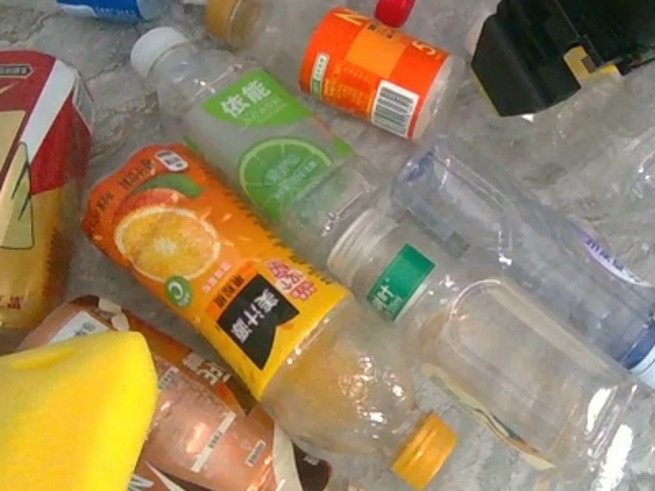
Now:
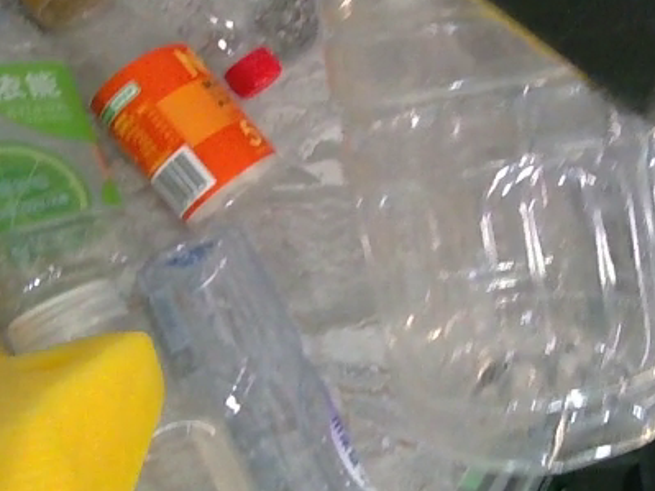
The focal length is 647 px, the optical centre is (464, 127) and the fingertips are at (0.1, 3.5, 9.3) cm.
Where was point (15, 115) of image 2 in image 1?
[251, 121]
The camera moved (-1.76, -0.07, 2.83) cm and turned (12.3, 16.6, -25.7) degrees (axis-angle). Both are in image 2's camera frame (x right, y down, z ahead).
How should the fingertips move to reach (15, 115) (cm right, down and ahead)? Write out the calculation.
Same point in image 1: (251, 121)
Lens distortion: small
With the camera's turn undone = (251, 121) rotated by (-12.3, -16.6, 25.7) degrees = (14, 114)
Disparity in x = 14 - 15 = -1 px, too small to triangulate
Estimated depth ≈ 26.0 cm
Right of the camera ≈ -18.3 cm
Down from the camera ≈ -0.5 cm
From the fingertips = (right, down, depth) - fingertips = (-18.3, -0.5, 26.0) - (0.1, 3.5, 9.3) = (-18.4, -4.0, 16.7) cm
Would the fingertips close on that exact spot? no
